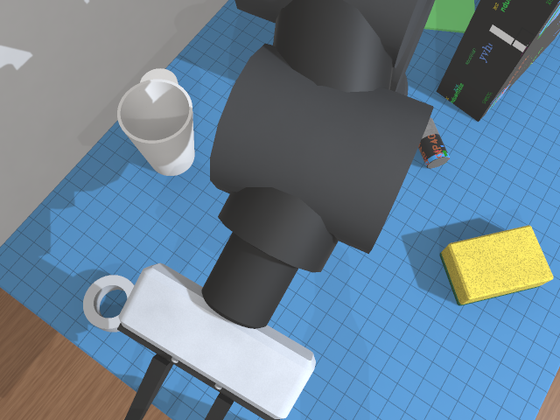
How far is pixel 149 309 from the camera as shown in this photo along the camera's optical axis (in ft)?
1.164

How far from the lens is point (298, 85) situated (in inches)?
12.04

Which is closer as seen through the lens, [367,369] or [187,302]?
[187,302]

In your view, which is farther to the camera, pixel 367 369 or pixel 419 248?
pixel 419 248

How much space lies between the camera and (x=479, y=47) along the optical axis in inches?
20.95

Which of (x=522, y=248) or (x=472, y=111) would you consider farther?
(x=472, y=111)

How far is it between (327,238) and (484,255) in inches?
10.02

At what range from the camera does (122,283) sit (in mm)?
518

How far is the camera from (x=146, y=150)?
51.6cm

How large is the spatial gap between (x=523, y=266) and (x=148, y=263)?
36.9cm

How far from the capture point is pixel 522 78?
63.5 centimetres

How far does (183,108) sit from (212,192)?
0.095 metres

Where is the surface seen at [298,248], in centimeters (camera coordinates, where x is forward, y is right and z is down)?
(31.9, 1.1, 2.3)

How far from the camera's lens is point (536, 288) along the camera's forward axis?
21.23 inches

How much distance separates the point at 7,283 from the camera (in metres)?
0.536

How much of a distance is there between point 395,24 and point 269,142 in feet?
0.316

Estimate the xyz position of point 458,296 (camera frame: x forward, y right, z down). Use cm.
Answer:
(52.5, 17.5, 8.5)
